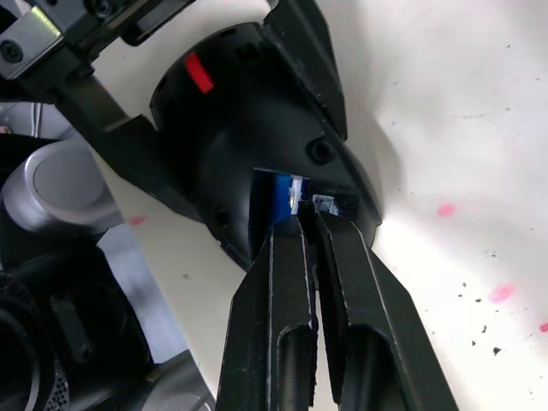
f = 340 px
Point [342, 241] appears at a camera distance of 7 centimetres.
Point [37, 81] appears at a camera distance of 10 centimetres.
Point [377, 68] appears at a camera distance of 13 centimetres.
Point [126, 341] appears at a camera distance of 29 centimetres.
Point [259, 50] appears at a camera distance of 12 centimetres.
